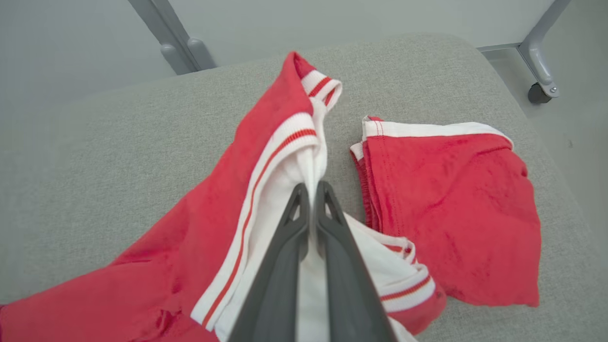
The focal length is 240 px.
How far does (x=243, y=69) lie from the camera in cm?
33.9

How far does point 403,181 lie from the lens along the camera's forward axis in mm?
212

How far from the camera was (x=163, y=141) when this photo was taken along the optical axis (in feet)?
0.946

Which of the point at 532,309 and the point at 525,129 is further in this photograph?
the point at 525,129

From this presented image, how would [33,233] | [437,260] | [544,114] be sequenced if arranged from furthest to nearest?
[544,114]
[33,233]
[437,260]

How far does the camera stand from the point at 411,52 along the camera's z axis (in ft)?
1.110

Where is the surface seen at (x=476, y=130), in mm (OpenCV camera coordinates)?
(167, -40, 230)

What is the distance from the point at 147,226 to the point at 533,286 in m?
0.358

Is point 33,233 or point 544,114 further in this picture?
point 544,114

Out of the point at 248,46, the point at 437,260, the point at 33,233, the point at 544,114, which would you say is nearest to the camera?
the point at 437,260

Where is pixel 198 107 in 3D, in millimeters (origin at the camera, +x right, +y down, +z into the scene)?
(-139, -84, 311)

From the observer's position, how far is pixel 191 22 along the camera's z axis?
1.765 ft

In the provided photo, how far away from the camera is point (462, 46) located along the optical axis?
34.3cm

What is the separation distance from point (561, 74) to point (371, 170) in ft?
3.442

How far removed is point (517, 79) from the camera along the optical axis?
0.855 m

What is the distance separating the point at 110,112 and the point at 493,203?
1.529 feet

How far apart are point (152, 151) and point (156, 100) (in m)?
0.086

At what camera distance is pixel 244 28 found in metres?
0.568

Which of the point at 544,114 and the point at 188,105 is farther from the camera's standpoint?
the point at 544,114

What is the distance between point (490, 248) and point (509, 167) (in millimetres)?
81

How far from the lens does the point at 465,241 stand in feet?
0.651

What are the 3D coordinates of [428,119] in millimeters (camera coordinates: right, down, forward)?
(146, -61, 282)

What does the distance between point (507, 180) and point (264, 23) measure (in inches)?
22.64
